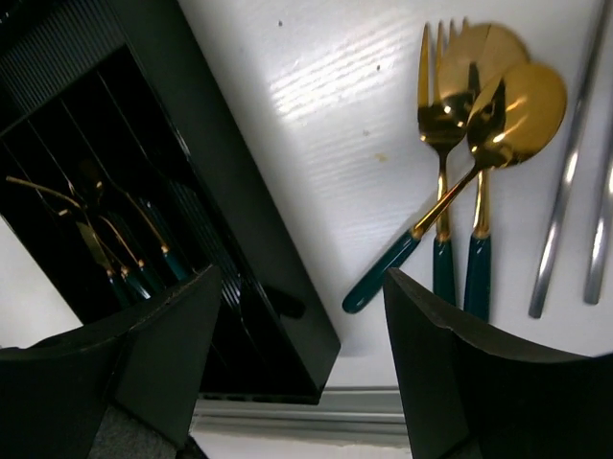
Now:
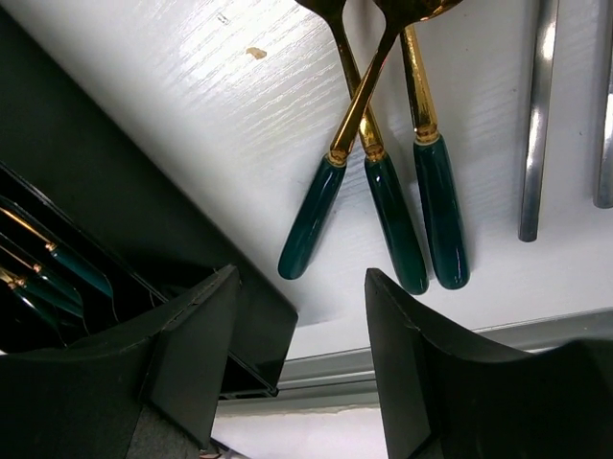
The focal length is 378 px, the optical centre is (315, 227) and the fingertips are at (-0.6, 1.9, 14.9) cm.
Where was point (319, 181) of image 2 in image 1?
[400, 245]
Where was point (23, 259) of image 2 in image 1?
[135, 254]
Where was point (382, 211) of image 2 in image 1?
[436, 274]
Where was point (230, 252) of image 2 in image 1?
[307, 285]
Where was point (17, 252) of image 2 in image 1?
[133, 248]
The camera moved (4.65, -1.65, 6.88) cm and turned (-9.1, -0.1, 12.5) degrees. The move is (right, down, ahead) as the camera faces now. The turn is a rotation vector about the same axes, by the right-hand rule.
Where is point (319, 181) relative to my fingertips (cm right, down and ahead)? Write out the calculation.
Same point in image 1: (400, 245)
Lens distortion: small
With the camera's turn undone = (400, 245) rotated by (9.1, 0.1, -12.5) degrees = (397, 166)
Parallax in x = 397 - 319 = 78 px
Pixels from centre = 397 - 315 = 82 px
Depth = (focal length * move right - pixels from centre * move ahead) / parallax = (378 * 4.65 - 82 * 6.88) / 78 = (1757.7 - 564.16) / 78 = 1193.54 / 78 = 15.3 cm
Right of the camera = (x - centre x) * depth / focal length = (319 - 315) * 15.3 / 378 = 0.2 cm
Down from the camera = (y - centre y) * depth / focal length = (181 - 227) * 15.3 / 378 = -1.9 cm
From the fingertips = (right, down, depth) - fingertips = (0.2, -1.9, 15.3) - (-0.6, 1.9, 14.9) = (0.8, -3.8, 0.4) cm
If I closed now, would that point be between the fingertips? no
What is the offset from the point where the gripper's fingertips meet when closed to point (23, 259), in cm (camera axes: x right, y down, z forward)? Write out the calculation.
Same point in image 1: (135, 254)
Lens distortion: small
With the camera's turn undone = (135, 254) rotated by (9.1, 0.1, -12.5) degrees = (141, 232)
Parallax in x = 141 - 23 = 118 px
Pixels from centre = 141 - 315 = -174 px
Depth = (focal length * move right - pixels from centre * move ahead) / parallax = (378 * 4.65 - (-174) * 6.88) / 118 = (1757.7 - (-1197.12)) / 118 = 2954.82 / 118 = 25.0 cm
Right of the camera ≈ -19.6 cm
Down from the camera ≈ 2.2 cm
From the fingertips = (right, down, depth) - fingertips = (-19.6, 2.2, 25.0) - (-0.6, 1.9, 14.9) = (-19.0, 0.3, 10.1) cm
If I closed now, would that point be between the fingertips? no
